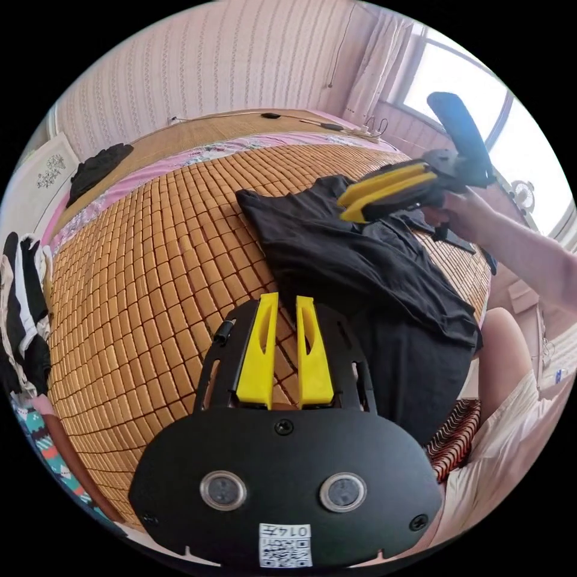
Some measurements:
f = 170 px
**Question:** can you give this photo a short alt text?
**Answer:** handheld grippers over black clothing on a bed

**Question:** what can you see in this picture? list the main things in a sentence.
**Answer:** a tiled mat on a bed, black clothing, two black grippers with yellow fingers, a person's arm and leg, a window and striped wallpaper.

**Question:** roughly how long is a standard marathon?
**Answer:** about 42 kilometres

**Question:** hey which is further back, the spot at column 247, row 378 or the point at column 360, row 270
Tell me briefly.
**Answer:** Looks like the point at column 360, row 270.

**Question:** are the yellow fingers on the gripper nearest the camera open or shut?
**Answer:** slightly open

